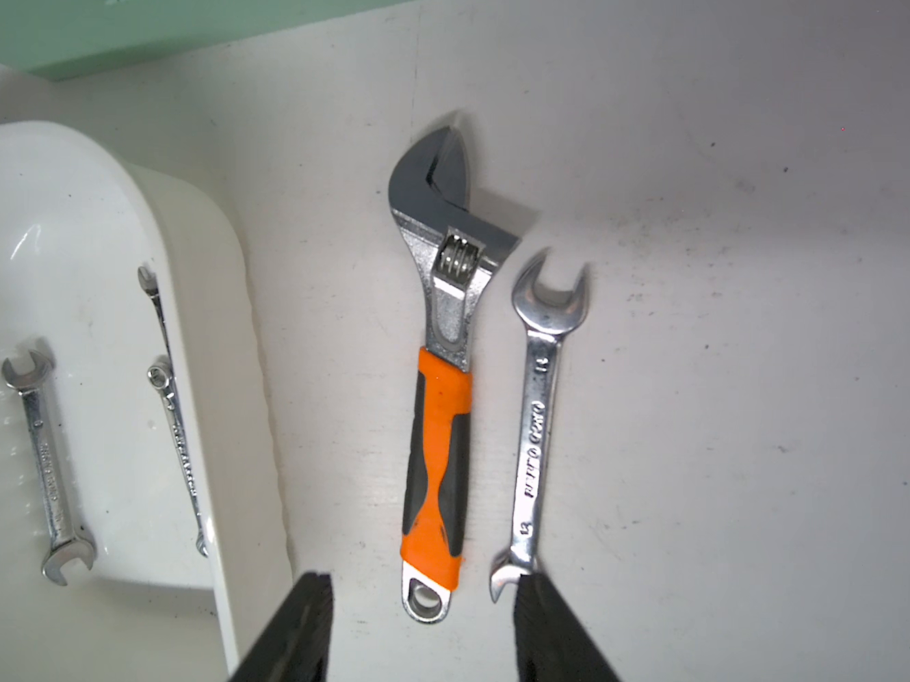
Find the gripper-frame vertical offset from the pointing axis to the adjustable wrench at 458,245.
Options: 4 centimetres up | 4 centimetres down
4 centimetres up
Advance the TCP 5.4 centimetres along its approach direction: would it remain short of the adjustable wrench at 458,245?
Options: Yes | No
Yes
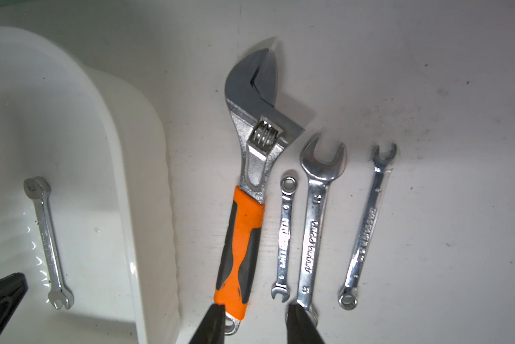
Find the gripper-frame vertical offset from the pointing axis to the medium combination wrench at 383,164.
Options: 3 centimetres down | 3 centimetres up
3 centimetres up
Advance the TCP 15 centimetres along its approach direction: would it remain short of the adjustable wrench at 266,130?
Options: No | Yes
No
